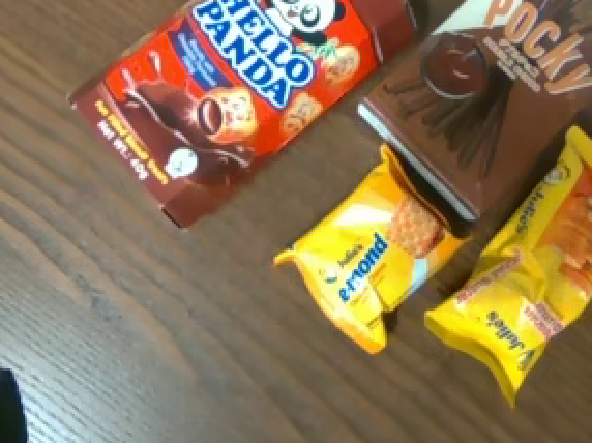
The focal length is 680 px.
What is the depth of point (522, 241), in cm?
30.5
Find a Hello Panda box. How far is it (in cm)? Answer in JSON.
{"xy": [218, 87], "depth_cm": 28.5}
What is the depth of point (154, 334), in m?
0.308
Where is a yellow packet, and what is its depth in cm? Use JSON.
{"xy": [590, 212], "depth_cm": 30.6}
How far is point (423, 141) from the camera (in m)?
0.307
